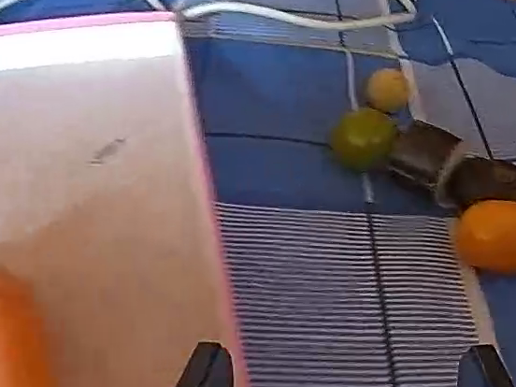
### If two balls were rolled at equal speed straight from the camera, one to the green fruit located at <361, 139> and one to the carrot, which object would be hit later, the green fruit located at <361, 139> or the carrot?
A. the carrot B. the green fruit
B.

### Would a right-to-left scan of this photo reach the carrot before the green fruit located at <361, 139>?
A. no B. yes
A.

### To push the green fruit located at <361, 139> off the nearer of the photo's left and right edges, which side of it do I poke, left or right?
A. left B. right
A.

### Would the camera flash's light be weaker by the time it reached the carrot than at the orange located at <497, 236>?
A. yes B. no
B.

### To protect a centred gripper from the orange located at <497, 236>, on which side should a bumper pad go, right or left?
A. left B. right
B.

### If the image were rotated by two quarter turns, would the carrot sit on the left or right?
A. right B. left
A.

